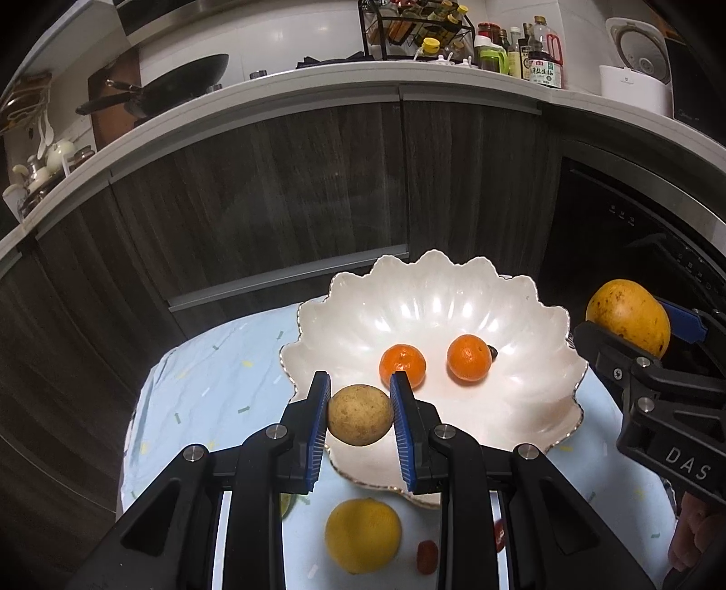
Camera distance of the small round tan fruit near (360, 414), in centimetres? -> 9.9 cm
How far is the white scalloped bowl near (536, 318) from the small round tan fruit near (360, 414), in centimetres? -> 25.8 cm
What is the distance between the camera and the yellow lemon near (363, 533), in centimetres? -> 14.0 cm
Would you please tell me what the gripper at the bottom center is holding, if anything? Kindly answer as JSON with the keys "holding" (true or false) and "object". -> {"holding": true, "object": "small round tan item, like a small potato"}
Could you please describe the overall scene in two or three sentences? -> This is a kitchen with dark wood-grain cabinets and a light countertop holding a wok, bottles and other kitchen items. In front of the cabinets, a covered surface holds a large dish and several pieces of produce. Black gripper arms reach in from the bottom and the right side.
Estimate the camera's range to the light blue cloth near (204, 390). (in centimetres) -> 29.3 cm
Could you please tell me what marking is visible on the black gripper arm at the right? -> The letters "DAS"
